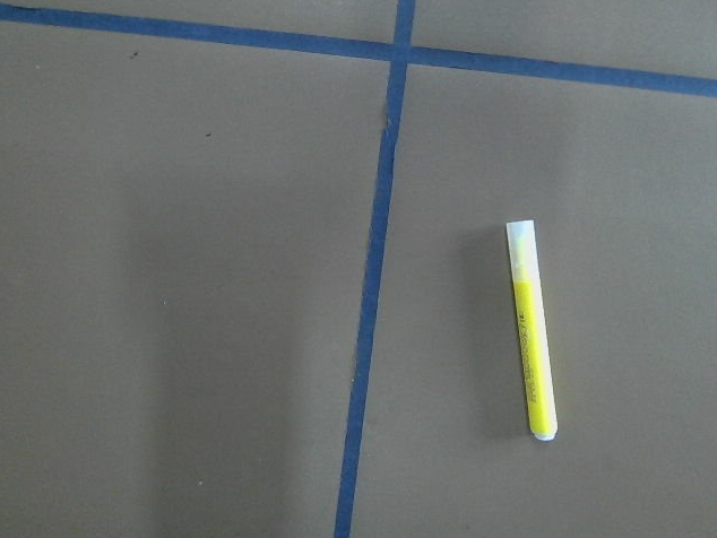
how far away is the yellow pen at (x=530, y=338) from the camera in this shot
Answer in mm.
314 mm

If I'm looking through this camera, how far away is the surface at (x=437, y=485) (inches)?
13.0 in

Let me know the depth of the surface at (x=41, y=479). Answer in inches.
13.2 in

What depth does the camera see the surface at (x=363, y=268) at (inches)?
12.6 in

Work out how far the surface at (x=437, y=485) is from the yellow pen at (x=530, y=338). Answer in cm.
11.0 cm

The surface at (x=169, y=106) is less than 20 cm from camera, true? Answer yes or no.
no

